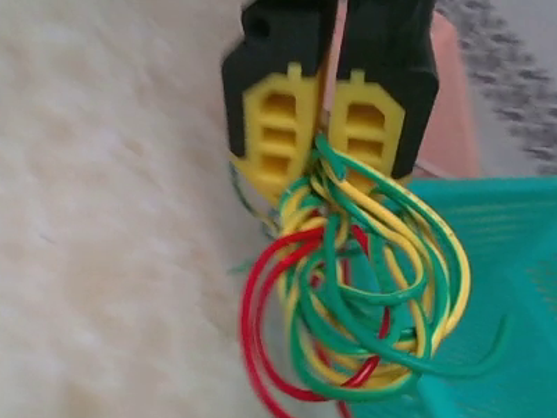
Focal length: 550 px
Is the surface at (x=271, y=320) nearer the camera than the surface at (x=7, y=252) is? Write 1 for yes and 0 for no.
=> 0
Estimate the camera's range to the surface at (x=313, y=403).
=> 35.7 cm.
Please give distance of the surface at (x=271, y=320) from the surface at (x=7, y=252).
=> They're about 17.9 cm apart.
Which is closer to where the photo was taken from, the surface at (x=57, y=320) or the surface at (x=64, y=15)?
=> That's the surface at (x=57, y=320).
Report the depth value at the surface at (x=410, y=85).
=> It's 14.3 cm away.
